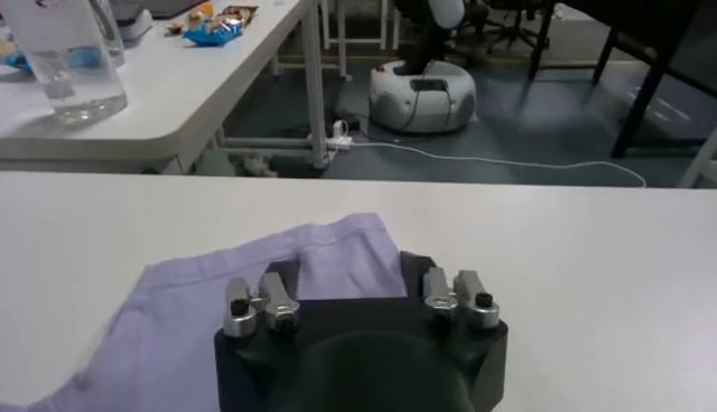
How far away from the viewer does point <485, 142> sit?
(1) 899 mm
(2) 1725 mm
2

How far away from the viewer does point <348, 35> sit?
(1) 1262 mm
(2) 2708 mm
2

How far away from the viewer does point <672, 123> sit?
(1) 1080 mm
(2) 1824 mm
2

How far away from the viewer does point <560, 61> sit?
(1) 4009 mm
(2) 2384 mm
2

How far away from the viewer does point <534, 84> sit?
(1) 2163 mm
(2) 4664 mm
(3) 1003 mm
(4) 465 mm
1

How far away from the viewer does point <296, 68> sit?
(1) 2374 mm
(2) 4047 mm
1

